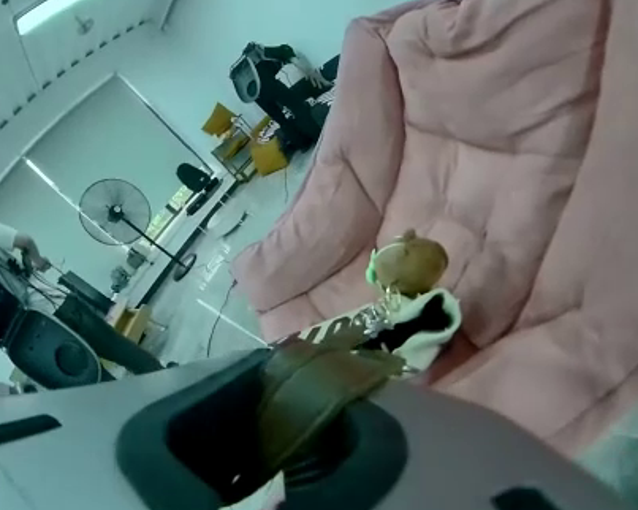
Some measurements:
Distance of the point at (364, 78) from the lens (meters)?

0.420 meters.

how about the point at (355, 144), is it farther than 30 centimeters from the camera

Yes.

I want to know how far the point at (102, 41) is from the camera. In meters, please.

1.570 meters.

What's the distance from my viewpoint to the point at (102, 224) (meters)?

1.859 meters.

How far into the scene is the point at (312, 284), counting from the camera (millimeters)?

593 millimeters.

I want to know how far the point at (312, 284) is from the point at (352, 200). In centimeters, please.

22.3 centimeters.

